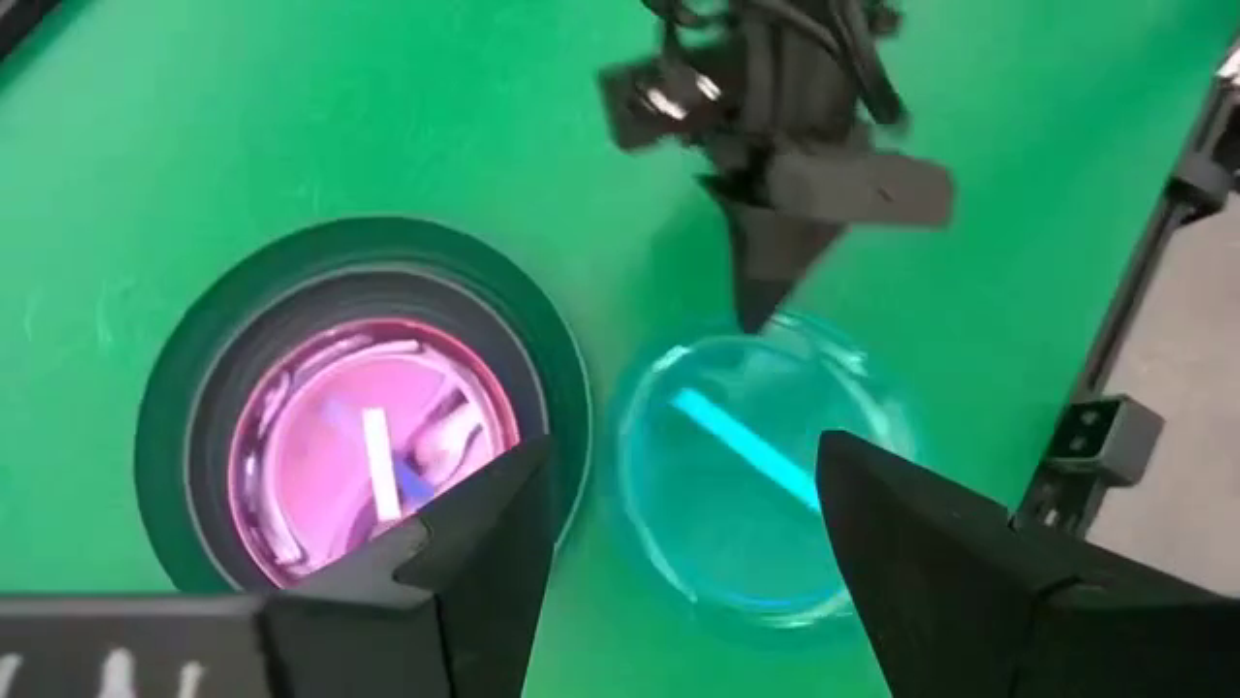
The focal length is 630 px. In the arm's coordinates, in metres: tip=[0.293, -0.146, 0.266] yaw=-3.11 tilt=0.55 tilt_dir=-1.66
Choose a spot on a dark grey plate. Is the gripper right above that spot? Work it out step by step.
Dark grey plate: at (181, 415)
Going straight down, the gripper lands at: (610, 477)
Error right in the image ~ -0.237 m
Error up in the image ~ 0.033 m
Image right, in the arm's axes = (cos(yaw), sin(yaw)) = (cos(-3.11), sin(-3.11)) = (-1.000, -0.032)
Image up, in the arm's axes = (-sin(yaw), cos(yaw)) = (0.032, -1.000)
Move = error right * image right + error up * image up = -0.237 * (-1.000, -0.032) + 0.033 * (0.032, -1.000) = (0.238, -0.025) m
Target = tip + move = (0.293, -0.146) + (0.238, -0.025) = (0.531, -0.171) m
Length of the move = sqrt(0.238**2 + (-0.025)**2) = 0.239 m
Lined up (within 0.02 m)? 0.239 >= 0.02, so no
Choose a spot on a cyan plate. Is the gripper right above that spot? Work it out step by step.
Cyan plate: at (766, 487)
Going straight down, the gripper lands at: (610, 477)
Error right in the image ~ 0.089 m
Error up in the image ~ -0.006 m
Image right, in the arm's axes = (cos(yaw), sin(yaw)) = (cos(-3.11), sin(-3.11)) = (-1.000, -0.032)
Image up, in the arm's axes = (-sin(yaw), cos(yaw)) = (0.032, -1.000)
Move = error right * image right + error up * image up = 0.089 * (-1.000, -0.032) + (-0.006) * (0.032, -1.000) = (-0.089, 0.003) m
Target = tip + move = (0.293, -0.146) + (-0.089, 0.003) = (0.204, -0.143) m
Length of the move = sqrt((-0.089)**2 + 0.003**2) = 0.089 m
Lined up (within 0.02 m)? 0.089 >= 0.02, so no
